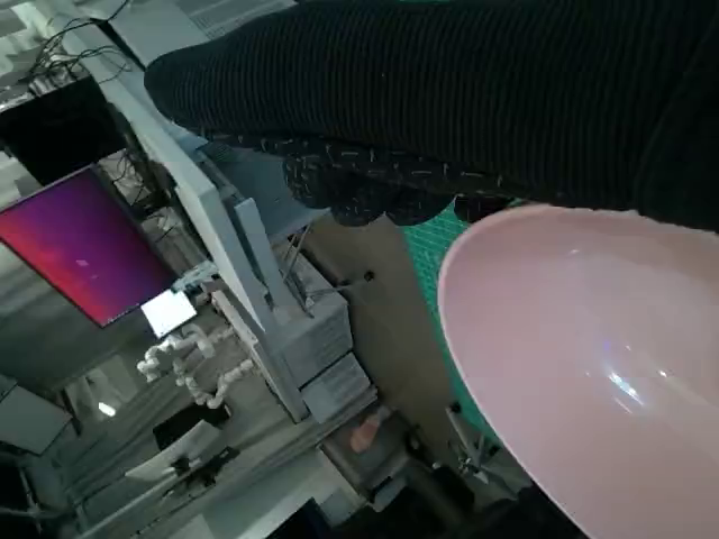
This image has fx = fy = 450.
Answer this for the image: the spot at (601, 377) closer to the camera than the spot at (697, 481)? no
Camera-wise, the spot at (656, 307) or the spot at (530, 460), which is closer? Pretty sure it's the spot at (656, 307).
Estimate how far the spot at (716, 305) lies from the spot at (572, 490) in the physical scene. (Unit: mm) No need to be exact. About 109 mm, straight-line.
